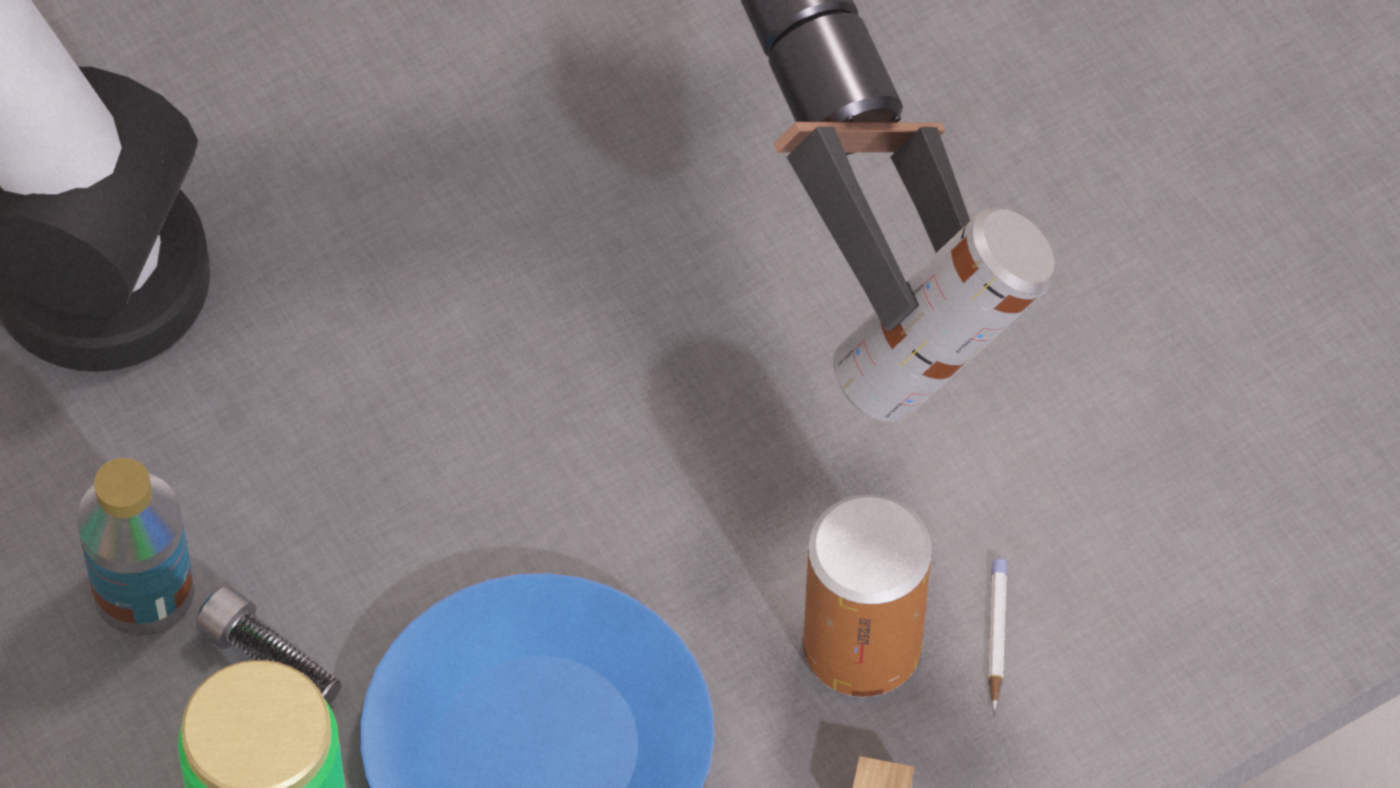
(1) Distance of the can near x=866, y=595 from camera < 6 meters? (yes/no)
Solution: Yes.
(2) Need depth of the bolt near x=256, y=639 from the camera. Use m. Roughly is fine.
Solution: 2.7 meters.
(3) Tell me the distance from the camera to the spot at x=1197, y=163. Use m. Roughly is fine.
Solution: 2.9 meters.
(4) If I'm looking through this camera, how far away is the spot at x=919, y=550? Use m. Roughly is fine.
Solution: 2.6 meters.
